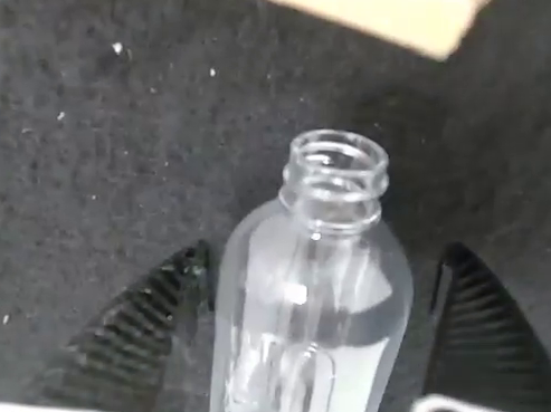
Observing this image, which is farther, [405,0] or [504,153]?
[504,153]

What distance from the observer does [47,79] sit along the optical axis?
0.107 metres

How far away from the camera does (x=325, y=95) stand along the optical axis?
10.7 cm

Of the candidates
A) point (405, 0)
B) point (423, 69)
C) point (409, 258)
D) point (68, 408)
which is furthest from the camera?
point (409, 258)

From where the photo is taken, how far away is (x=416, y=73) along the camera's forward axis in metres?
0.103

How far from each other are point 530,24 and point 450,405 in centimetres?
7.0

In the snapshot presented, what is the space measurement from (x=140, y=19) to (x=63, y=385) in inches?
2.73

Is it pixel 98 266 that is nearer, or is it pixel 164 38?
pixel 164 38

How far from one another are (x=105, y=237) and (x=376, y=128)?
73 millimetres

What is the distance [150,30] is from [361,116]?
0.047 m

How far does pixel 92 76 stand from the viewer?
106 mm

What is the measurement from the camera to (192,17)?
9.9 centimetres

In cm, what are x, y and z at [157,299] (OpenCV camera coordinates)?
(-2.5, 2.0, 10.8)

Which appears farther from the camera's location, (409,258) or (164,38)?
(409,258)

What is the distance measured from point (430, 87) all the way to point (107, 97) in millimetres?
68

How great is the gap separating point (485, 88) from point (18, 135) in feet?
0.337

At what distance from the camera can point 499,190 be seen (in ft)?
0.384

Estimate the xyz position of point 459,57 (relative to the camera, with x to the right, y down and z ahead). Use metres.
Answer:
(0.036, -0.029, 0.101)

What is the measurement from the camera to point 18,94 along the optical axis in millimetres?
109

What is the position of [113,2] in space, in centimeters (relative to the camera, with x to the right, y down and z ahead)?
(-3.2, -4.0, 9.8)

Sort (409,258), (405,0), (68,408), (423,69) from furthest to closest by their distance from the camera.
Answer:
(409,258), (423,69), (68,408), (405,0)

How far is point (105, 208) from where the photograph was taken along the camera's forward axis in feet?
0.410

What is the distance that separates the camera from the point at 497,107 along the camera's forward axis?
0.106m
